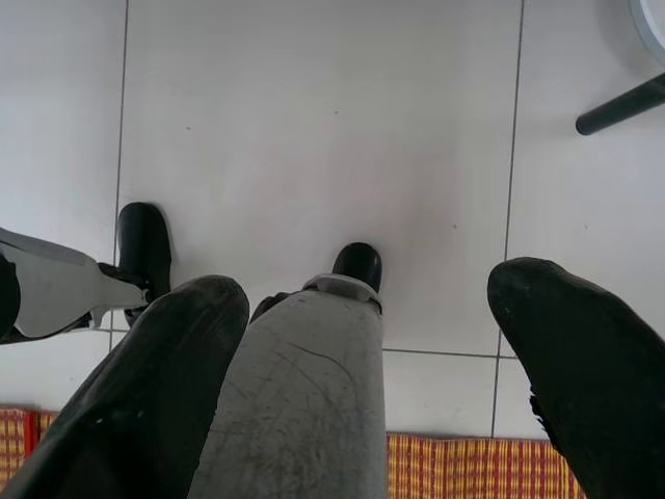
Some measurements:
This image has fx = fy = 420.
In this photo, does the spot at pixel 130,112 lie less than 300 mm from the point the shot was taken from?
Nope.

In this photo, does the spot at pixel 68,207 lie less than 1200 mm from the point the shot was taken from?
Yep.

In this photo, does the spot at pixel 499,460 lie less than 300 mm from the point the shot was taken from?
Nope.

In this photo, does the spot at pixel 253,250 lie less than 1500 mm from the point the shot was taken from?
Yep.

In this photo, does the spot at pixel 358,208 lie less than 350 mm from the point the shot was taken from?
Nope.

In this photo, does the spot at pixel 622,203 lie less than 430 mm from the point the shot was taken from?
Nope.

